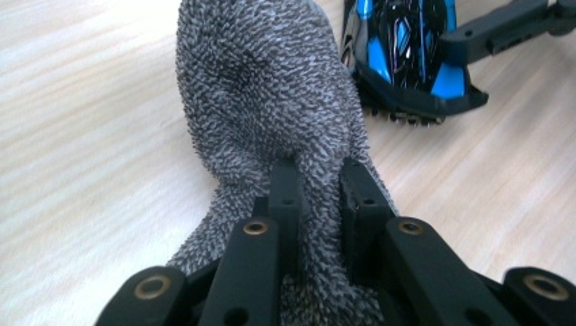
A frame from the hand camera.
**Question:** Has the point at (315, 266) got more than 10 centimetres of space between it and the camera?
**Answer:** no

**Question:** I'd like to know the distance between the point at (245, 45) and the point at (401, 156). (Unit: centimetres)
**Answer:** around 10.8 centimetres

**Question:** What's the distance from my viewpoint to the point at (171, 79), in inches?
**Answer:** around 6.0 inches

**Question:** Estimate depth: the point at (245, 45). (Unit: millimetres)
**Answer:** around 87 millimetres

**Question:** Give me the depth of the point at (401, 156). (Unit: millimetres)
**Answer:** around 159 millimetres

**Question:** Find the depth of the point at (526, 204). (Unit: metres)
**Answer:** around 0.161 metres

